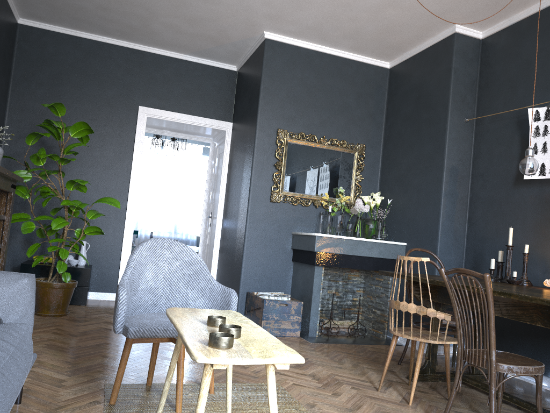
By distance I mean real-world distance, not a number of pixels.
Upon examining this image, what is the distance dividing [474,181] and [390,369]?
6.40 ft

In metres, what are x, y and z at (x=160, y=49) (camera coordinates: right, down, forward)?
(-1.37, -1.97, 5.70)

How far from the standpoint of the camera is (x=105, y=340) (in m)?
3.53

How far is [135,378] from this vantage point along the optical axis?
271cm

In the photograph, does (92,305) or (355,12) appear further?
(92,305)

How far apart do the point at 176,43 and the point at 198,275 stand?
3678 millimetres

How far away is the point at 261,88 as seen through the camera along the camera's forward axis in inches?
194

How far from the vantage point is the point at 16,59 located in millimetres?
5209

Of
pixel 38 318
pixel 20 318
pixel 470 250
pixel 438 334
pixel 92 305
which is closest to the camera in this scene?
pixel 20 318

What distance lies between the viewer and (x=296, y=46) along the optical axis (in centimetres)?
507

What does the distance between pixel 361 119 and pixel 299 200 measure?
119cm

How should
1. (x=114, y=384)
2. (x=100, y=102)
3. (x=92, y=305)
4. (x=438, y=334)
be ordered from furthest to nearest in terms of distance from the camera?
(x=100, y=102) → (x=92, y=305) → (x=438, y=334) → (x=114, y=384)

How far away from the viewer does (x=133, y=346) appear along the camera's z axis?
3.44 meters

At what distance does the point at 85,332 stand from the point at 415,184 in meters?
3.28

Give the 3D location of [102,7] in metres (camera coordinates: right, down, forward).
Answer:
(-1.72, -2.06, 4.76)

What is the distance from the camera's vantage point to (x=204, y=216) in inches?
267

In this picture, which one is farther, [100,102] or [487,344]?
[100,102]

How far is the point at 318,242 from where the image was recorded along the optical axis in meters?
4.45

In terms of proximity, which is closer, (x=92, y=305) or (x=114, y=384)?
(x=114, y=384)

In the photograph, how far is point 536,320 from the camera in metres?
2.44

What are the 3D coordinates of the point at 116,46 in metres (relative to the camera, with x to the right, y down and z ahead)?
(-1.85, -1.95, 5.56)

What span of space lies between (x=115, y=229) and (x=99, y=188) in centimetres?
51

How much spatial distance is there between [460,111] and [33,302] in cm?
385
